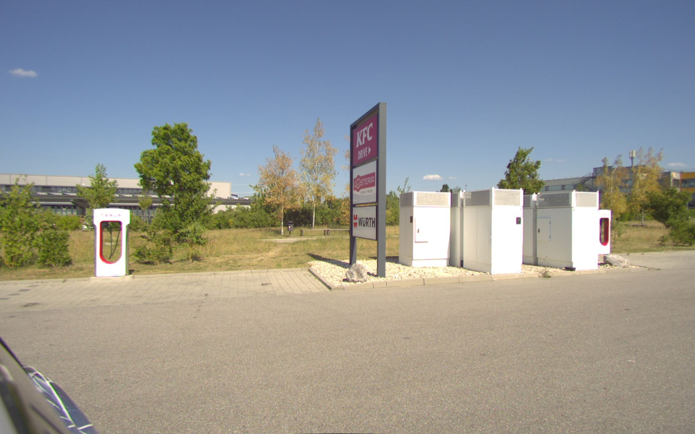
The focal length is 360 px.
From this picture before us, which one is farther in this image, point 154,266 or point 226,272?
point 154,266

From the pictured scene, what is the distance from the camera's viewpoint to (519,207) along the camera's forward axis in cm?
979

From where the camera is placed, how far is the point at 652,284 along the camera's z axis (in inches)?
330

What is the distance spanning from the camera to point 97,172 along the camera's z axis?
2929 centimetres

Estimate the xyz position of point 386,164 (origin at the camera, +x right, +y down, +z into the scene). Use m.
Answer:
(1.10, -1.25, 9.02)

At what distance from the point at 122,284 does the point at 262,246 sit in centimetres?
766

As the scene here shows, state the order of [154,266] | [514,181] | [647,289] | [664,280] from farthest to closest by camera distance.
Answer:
[514,181]
[154,266]
[664,280]
[647,289]

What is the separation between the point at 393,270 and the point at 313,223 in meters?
20.5

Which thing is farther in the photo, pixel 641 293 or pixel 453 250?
pixel 453 250

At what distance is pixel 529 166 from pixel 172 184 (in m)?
20.7

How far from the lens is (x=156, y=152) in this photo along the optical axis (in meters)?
14.9

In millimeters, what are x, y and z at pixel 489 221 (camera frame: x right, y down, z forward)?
(3957, 140, 9727)

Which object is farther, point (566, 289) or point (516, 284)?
point (516, 284)

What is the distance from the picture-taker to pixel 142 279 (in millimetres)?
9399

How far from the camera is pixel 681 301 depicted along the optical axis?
6438mm

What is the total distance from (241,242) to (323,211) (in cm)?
1976

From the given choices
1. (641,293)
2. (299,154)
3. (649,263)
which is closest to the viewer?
(641,293)

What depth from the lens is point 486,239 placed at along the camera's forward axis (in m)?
9.80

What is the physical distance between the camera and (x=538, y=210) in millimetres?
11770

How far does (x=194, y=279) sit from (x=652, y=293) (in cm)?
1034

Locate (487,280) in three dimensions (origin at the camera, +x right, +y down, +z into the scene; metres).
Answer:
(3.75, 1.63, 9.32)

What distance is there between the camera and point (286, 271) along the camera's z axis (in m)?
10.6

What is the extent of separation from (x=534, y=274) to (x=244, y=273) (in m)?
7.99
